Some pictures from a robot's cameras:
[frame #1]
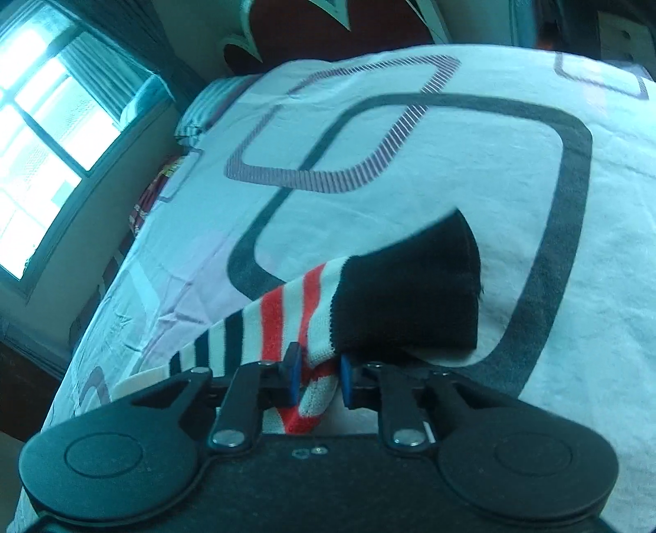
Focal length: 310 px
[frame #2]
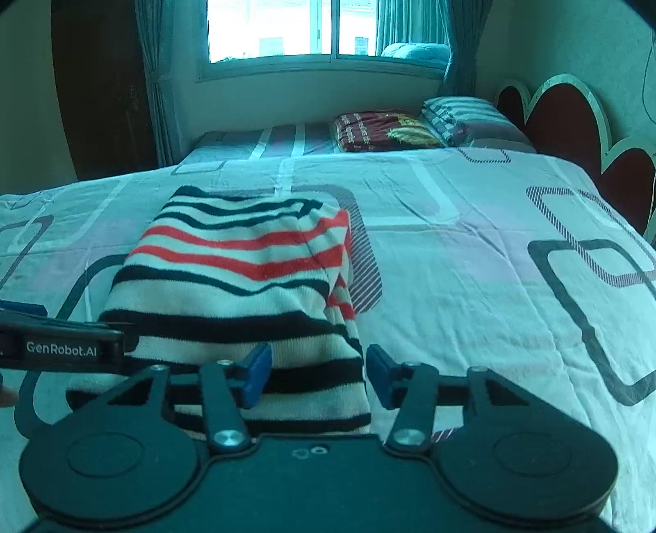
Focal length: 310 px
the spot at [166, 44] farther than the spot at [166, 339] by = 1072 mm
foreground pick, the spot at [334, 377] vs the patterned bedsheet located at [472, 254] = The spot at [334, 377]
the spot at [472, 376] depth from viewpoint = 84 mm
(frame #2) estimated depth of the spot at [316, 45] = 1574 mm
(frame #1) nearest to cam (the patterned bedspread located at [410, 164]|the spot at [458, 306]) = The spot at [458, 306]
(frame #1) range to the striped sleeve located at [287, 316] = 187 mm
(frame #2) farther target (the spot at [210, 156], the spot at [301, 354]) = The spot at [210, 156]
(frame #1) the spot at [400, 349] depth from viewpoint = 140 mm
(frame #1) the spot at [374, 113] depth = 268 mm
